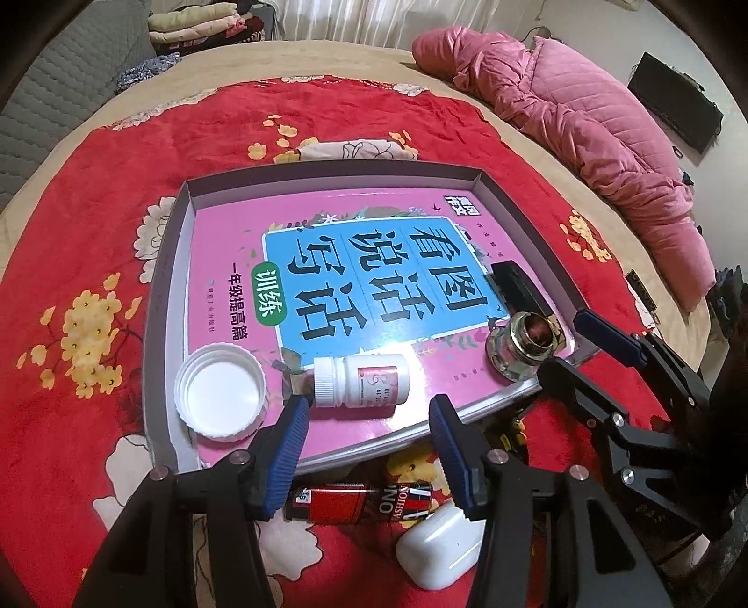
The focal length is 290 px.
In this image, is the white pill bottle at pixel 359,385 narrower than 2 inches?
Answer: yes
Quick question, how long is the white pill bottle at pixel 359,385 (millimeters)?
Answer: 46 millimeters
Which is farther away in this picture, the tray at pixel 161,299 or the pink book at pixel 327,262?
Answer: the pink book
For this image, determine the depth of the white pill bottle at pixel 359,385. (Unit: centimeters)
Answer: 13.2 centimeters
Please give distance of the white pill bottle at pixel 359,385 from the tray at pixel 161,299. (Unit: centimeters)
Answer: 12.9 centimeters
